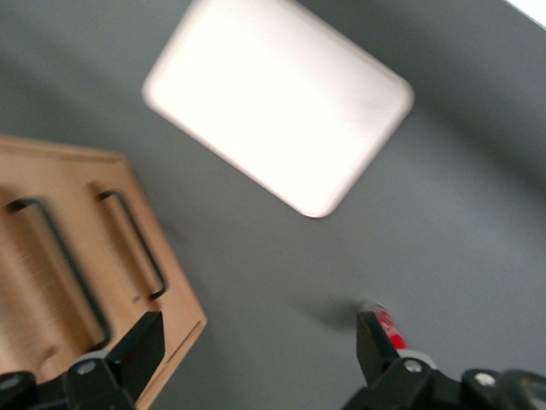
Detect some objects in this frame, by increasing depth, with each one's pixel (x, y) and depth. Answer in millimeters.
1. wooden box: [84, 253], 395 mm
2. white rectangular tray: [270, 88], 558 mm

